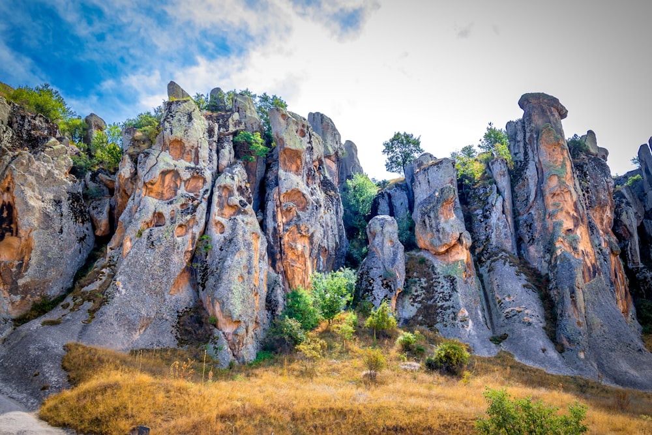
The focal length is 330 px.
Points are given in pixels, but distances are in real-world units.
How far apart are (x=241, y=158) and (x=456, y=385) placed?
77.2 ft

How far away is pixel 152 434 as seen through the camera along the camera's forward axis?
1088 cm

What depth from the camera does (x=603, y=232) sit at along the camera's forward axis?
103 ft

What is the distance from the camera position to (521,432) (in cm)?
876

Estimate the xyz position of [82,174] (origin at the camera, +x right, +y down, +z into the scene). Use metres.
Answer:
(-18.31, -3.24, 25.09)

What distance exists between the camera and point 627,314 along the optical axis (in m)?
27.6

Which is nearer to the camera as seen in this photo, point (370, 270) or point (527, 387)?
point (527, 387)

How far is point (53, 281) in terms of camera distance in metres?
19.8

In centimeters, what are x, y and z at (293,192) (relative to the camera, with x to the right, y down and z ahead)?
(-282, -222, 2911)

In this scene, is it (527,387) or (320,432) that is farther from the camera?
(527,387)

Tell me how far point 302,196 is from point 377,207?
13762 mm

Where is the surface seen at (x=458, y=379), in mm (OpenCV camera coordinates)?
(7419, 9086, 18750)

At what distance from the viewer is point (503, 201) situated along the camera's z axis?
3200 cm

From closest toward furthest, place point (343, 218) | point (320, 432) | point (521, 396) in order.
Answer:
point (320, 432), point (521, 396), point (343, 218)

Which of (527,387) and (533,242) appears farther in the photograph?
(533,242)

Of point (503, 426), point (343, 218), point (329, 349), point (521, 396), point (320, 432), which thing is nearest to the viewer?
point (503, 426)

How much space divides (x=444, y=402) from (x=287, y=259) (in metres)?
15.7

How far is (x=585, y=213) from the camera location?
30.7 meters

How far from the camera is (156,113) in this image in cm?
3441

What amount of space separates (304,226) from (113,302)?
14436 millimetres

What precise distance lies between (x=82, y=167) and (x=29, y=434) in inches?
792

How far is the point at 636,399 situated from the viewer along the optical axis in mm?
18094

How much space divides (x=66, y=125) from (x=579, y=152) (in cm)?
5308
